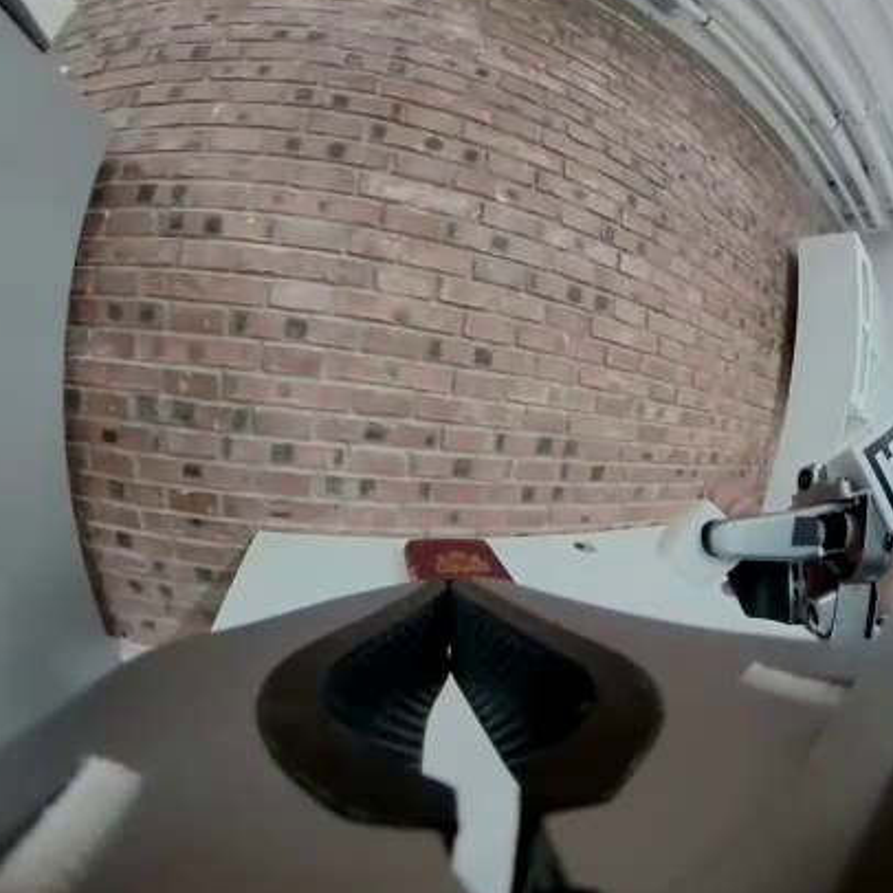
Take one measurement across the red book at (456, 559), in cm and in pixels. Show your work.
True size ~ 16.5 cm
Opposite edges: (405, 559), (498, 559)
Size in the image = 498 - 405 = 93 px
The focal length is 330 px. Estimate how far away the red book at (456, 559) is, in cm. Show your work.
Distance from the camera = focal length * true size / size in the image = 330 * 16.5 / 93 = 58.5 cm
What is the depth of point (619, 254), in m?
0.726
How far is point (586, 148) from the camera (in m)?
0.651
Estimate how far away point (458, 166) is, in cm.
58.1
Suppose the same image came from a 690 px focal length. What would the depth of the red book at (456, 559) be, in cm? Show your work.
Distance from the camera = focal length * true size / size in the image = 690 * 16.5 / 93 = 122.4 cm
